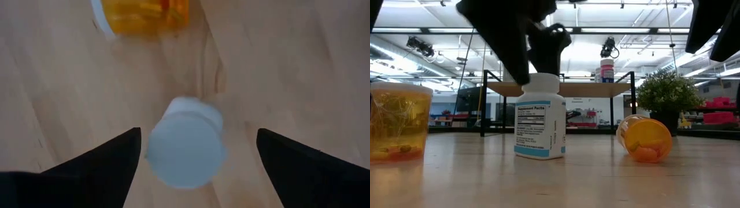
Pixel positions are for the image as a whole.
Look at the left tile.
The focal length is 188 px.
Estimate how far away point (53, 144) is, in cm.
18.4
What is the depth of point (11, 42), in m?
0.17
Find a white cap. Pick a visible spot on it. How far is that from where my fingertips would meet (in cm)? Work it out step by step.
Where the fingertips would meet: at (203, 138), depth ≈ 11.0 cm
White cap: at (186, 144), depth ≈ 9.3 cm
Ahead = object depth - fingertip depth = 9.3 - 11.0 = -1.7 cm
Right of the fingertips ≈ -1.0 cm
Down from the fingertips ≈ 0.0 cm
Straight-line distance = √(ahead² + right² + down²) = √((-1.7)² + (-1.0)² + 0.0²) = 2.0 cm
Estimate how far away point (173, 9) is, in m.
0.15
